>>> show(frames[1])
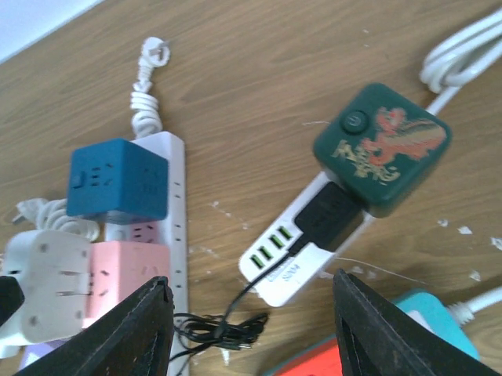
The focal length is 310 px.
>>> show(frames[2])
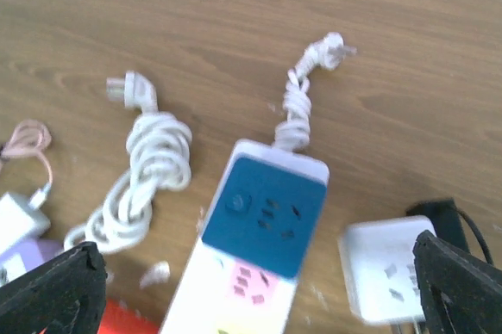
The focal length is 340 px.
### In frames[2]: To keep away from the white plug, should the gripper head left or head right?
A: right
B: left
A: right

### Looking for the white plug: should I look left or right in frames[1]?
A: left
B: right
A: left

